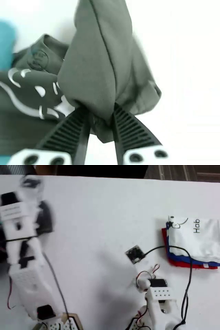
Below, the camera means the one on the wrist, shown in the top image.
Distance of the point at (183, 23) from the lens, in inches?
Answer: 7.4 inches.
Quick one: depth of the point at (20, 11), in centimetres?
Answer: 19.4 centimetres.
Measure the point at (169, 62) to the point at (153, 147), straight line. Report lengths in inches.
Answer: 5.7 inches.
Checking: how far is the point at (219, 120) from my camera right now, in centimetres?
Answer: 21.6 centimetres.
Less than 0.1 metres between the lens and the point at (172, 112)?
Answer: No.
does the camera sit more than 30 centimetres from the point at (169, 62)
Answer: No.
